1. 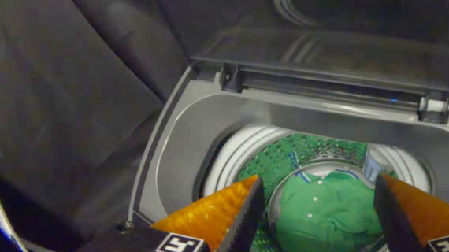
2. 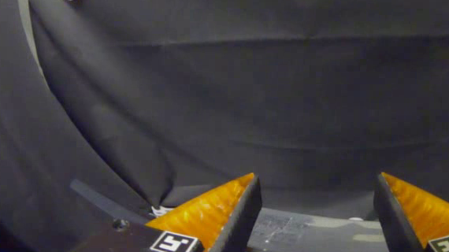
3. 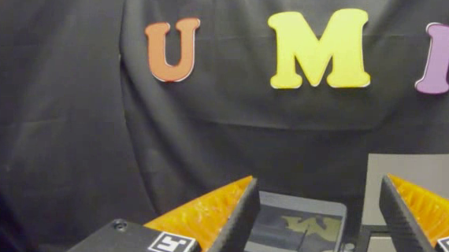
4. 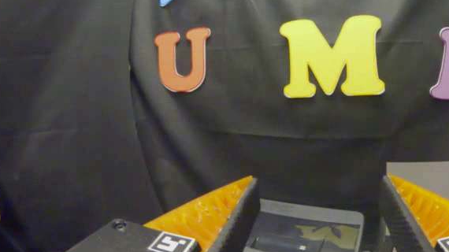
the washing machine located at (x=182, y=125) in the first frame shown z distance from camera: 30.3 cm
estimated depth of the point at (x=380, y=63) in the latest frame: 69.7 cm
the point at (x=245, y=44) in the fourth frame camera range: 93.9 cm
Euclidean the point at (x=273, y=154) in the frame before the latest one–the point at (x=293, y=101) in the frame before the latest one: 12.3 cm
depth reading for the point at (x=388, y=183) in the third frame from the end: 12.2 cm
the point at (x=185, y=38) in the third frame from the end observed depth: 42.5 cm
